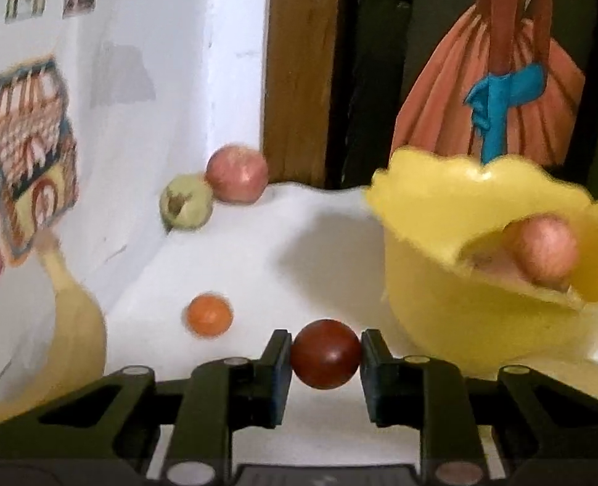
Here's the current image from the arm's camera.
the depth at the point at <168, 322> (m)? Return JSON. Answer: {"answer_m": 0.313}
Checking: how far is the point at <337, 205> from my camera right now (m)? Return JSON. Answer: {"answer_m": 0.501}
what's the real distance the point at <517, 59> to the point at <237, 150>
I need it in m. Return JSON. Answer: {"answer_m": 0.676}
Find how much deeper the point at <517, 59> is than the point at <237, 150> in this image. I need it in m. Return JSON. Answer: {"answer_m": 0.335}
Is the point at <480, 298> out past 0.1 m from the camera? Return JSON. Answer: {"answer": true}
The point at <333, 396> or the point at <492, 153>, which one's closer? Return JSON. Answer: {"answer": "point at <333, 396>"}
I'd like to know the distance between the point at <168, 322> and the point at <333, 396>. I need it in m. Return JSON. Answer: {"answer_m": 0.128}
